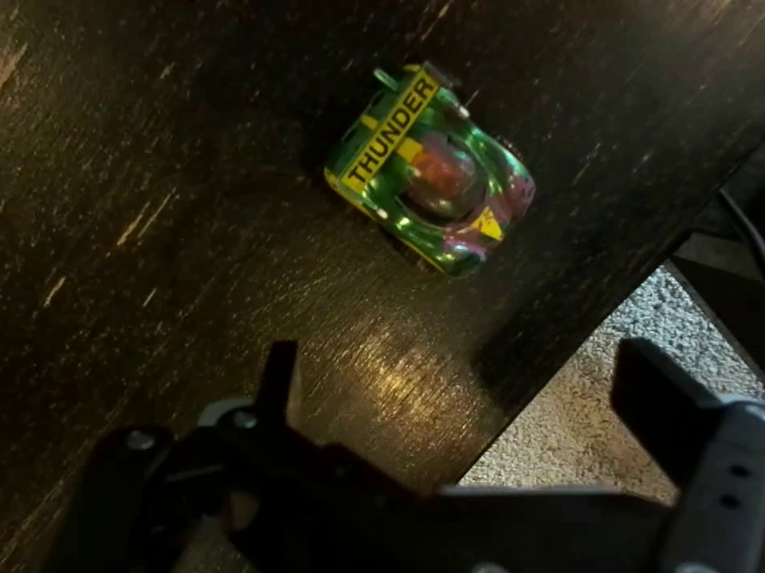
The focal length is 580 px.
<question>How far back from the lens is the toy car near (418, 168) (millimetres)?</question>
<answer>About 203 mm from the camera.</answer>
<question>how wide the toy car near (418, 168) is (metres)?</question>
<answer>0.049 m wide.</answer>
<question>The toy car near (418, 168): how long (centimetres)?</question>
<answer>7.1 cm or so.</answer>
